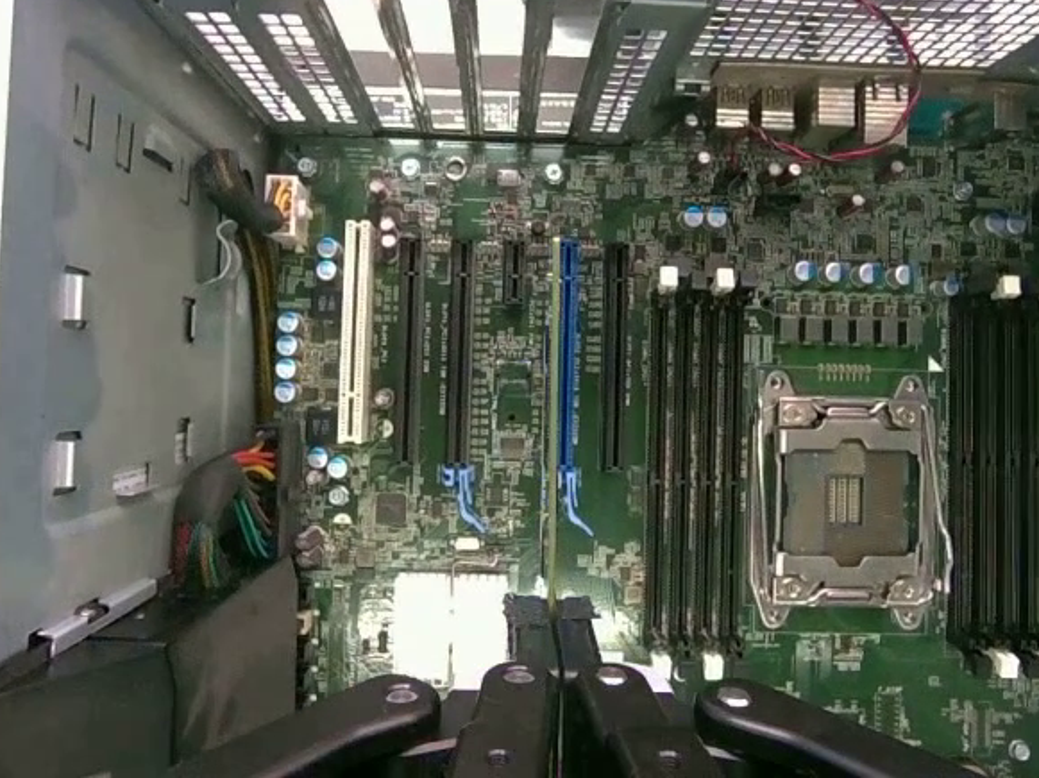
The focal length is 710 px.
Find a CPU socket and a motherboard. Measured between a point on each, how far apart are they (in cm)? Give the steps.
CPU socket: pixel (844, 514), depth ≈ 28.5 cm
Motherboard: pixel (709, 385), depth ≈ 28.5 cm
Gap in the image plane ≈ 7.6 cm
Depth gap = 28.5 − 28.5 = 0.0 cm
Straight-line distance = √(gap in the image plane² + depth gap²) = √(7.6² + 0.0²) = 7.6 cm
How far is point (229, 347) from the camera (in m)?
0.258
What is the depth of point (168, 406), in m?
0.213
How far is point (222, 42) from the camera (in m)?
0.210
